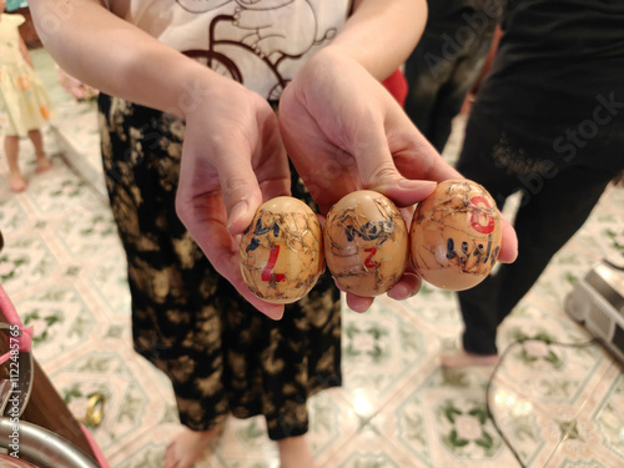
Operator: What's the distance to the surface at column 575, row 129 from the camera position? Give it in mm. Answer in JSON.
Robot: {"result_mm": 411}
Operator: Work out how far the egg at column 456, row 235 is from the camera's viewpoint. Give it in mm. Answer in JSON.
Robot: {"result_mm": 291}
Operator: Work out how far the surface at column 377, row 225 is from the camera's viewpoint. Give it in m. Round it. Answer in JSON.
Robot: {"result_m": 0.29}
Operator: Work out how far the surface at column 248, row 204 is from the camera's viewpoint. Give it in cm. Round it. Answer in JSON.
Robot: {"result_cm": 27}
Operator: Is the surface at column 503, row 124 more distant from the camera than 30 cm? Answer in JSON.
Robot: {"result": true}
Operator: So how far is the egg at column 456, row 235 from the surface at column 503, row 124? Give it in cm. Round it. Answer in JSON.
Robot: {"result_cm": 18}
